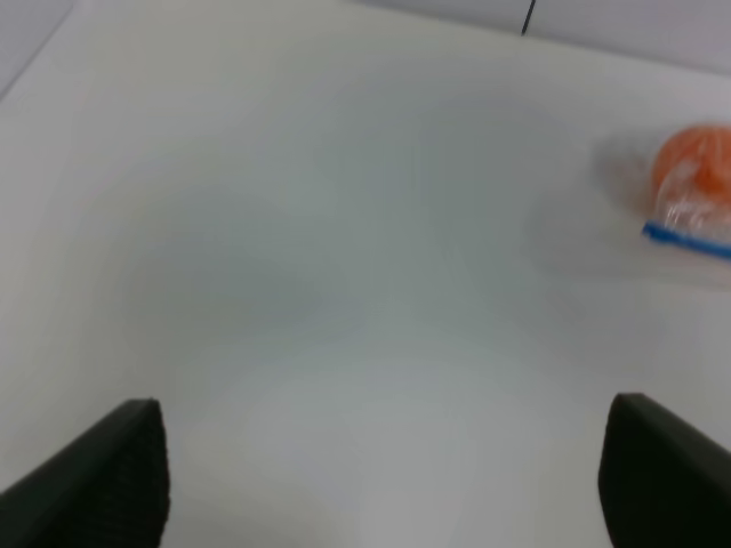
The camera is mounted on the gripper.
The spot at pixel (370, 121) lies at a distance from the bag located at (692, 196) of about 252 millimeters.
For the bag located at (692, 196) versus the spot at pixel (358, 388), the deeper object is the bag located at (692, 196).
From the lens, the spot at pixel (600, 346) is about 443 millimeters away.
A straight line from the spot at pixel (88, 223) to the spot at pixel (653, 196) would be 410 millimeters long.
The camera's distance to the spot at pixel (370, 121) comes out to 569 millimeters.
